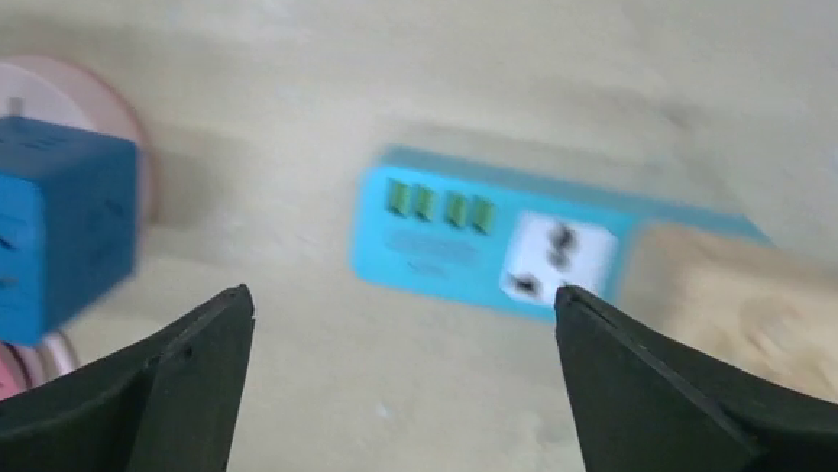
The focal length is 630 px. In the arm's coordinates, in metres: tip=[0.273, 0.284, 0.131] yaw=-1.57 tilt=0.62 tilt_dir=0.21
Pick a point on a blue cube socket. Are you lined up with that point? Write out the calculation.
Blue cube socket: at (2, 196)
Going straight down, the gripper lands at: (442, 220)
Offset right in the picture: about -0.127 m
Offset up in the picture: about 0.018 m
Picture right, in the arm's axes = (cos(yaw), sin(yaw)) = (cos(-1.57), sin(-1.57)) = (0.001, -1.000)
Picture up, in the arm's axes = (-sin(yaw), cos(yaw)) = (1.000, 0.001)
Move = offset right * picture right + offset up * picture up = -0.127 * (0.001, -1.000) + 0.018 * (1.000, 0.001) = (0.018, 0.127) m
Target = tip + move = (0.273, 0.284) + (0.018, 0.127) = (0.291, 0.411) m
Length of the move = sqrt(0.018^2 + 0.127^2) = 0.128 m
Lined up (within 0.02 m)? 0.128 >= 0.02, so no
